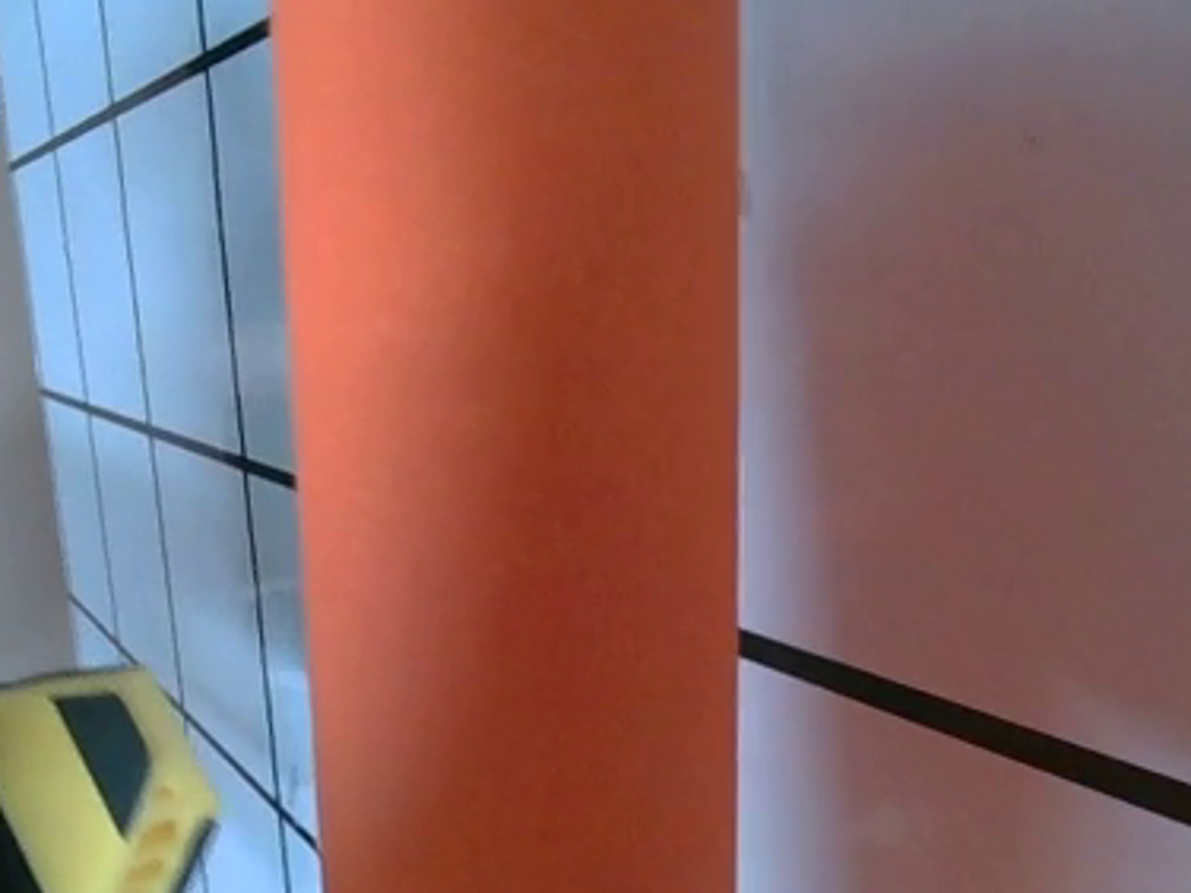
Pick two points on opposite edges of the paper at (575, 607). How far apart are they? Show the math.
Actual size ≈ 1.8 cm
Opposite edges: (308, 607), (736, 607)
Size in pixels = 736 - 308 = 428 px
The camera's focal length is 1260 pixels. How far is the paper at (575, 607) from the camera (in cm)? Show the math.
Distance from the camera = focal length × actual size / size in pixels = 1260 × 1.8 / 428 = 5.3 cm
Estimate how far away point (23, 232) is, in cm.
56.8
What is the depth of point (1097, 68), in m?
0.107
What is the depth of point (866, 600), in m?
0.142
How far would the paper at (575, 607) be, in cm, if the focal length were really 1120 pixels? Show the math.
Distance from the camera = focal length × actual size / size in pixels = 1120 × 1.8 / 428 = 4.7 cm
